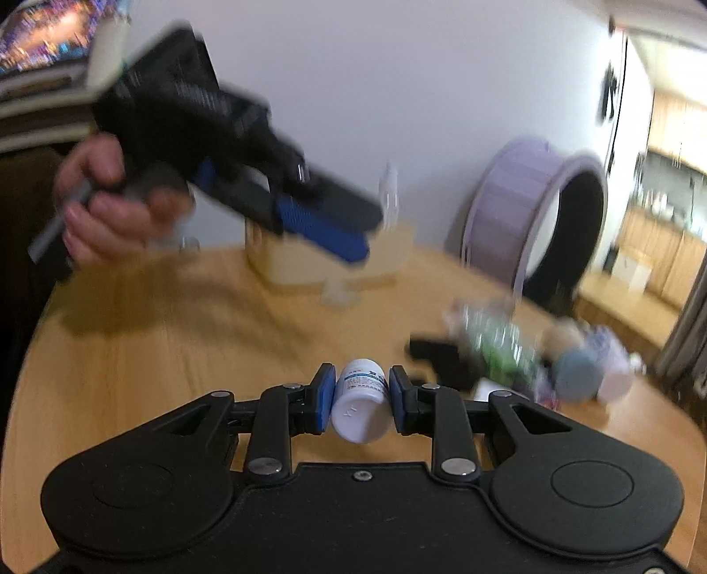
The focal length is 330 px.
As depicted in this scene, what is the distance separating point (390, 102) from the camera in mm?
927

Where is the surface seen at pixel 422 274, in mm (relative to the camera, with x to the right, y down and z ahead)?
(87, -27, 471)

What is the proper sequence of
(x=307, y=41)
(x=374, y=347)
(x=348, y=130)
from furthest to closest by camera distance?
(x=348, y=130)
(x=307, y=41)
(x=374, y=347)

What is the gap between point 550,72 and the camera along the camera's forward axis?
1156 millimetres

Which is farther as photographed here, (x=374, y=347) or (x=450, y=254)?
(x=450, y=254)

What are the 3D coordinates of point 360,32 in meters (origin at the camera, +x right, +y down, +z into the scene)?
(-0.006, -0.777, 0.757)

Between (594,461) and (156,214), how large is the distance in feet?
0.691

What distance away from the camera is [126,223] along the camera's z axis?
14.4 centimetres

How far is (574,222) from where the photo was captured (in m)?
1.426

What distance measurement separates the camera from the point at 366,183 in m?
1.040

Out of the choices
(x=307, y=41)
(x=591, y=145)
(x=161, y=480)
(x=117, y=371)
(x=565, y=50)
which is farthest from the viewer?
(x=591, y=145)

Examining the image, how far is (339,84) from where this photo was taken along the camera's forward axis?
0.824 metres

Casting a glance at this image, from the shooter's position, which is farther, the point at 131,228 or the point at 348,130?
the point at 348,130

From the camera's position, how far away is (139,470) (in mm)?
47

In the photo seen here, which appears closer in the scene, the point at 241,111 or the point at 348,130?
the point at 241,111

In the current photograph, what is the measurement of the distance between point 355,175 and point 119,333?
35.45 inches

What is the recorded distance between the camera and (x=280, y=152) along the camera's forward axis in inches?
4.78

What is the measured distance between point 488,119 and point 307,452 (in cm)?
136.1

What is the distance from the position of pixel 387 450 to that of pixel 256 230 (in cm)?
27.8

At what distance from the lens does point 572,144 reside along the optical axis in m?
1.506

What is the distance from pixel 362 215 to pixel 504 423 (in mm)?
102

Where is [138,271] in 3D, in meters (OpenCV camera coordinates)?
(-0.261, -0.026, 0.322)

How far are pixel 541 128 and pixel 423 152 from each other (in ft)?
2.550
